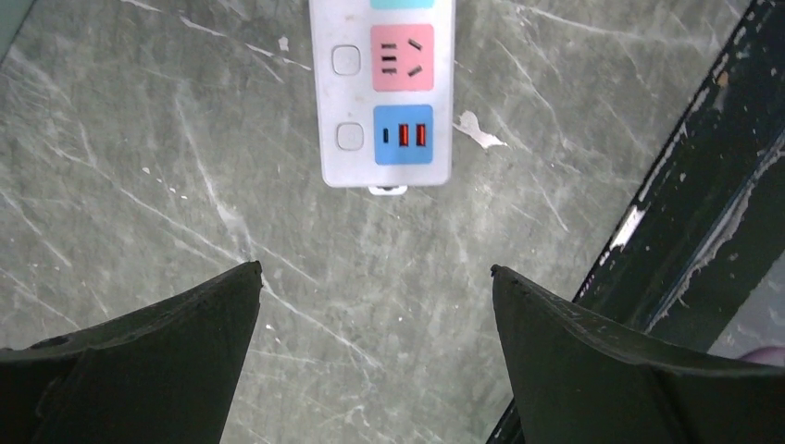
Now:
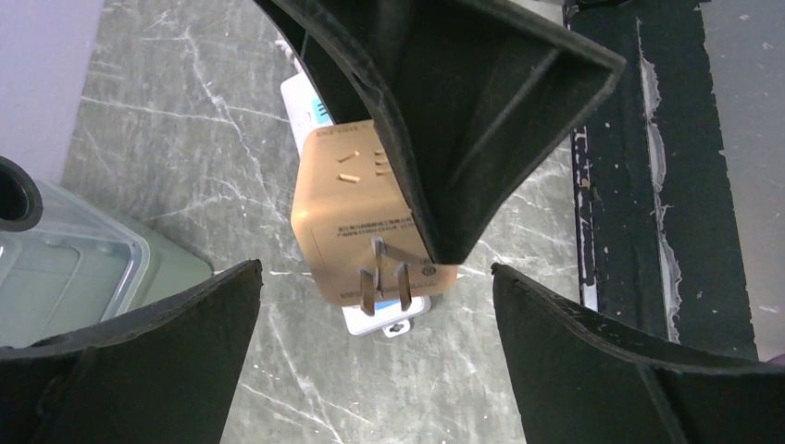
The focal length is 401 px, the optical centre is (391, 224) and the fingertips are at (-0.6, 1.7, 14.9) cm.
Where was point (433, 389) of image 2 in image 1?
[408, 266]
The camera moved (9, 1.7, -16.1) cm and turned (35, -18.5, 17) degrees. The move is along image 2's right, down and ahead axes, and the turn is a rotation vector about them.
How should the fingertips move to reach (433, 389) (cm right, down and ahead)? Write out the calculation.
Same point in image 1: (408, 266)
Lens distortion: small
Corrected for the turn = (408, 266) rotated by (-35, 18.5, -17) degrees = (641, 553)
Shift in x = 641 - 433 = 208 px
Pixels from centre = 641 - 391 = 250 px
Depth = (focal length * move right - pixels from centre * move ahead) / shift = (401 * 9 - 250 * (-16.1)) / 208 = (3609 - (-4025)) / 208 = 7634 / 208 = 36.7 cm
Right of the camera = (x - centre x) * depth / focal length = (433 - 391) * 36.7 / 401 = 3.8 cm
Down from the camera = (y - centre y) * depth / focal length = (389 - 224) * 36.7 / 401 = 15.1 cm
Offset = (right, down, depth) - fingertips = (3.8, 15.1, 36.7) - (-0.6, 1.7, 14.9) = (4.4, 13.4, 21.8) cm
If I closed now, would that point be between the fingertips? no
